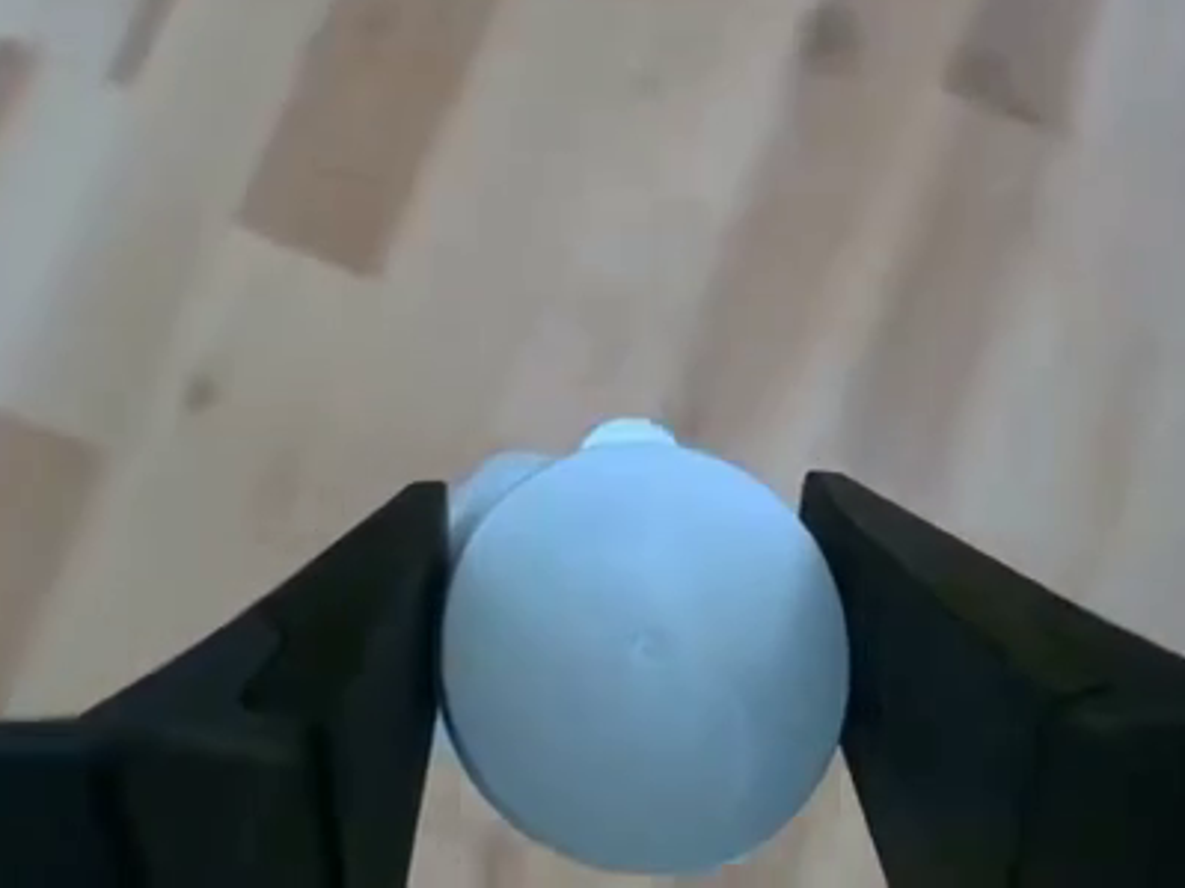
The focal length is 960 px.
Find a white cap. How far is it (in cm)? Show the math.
Location: (642, 622)
Endpoints: (456, 572), (835, 743)
Size in the image = √((835 - 456)² + (743 - 572)²) = 416 px
Physical size ≈ 3.7 cm
Distance from the camera = focal length · physical size / size in the image = 960 · 3.7 / 416 = 8.5 cm
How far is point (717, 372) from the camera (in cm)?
27.3
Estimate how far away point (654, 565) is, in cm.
8.7
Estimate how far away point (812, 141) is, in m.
0.28
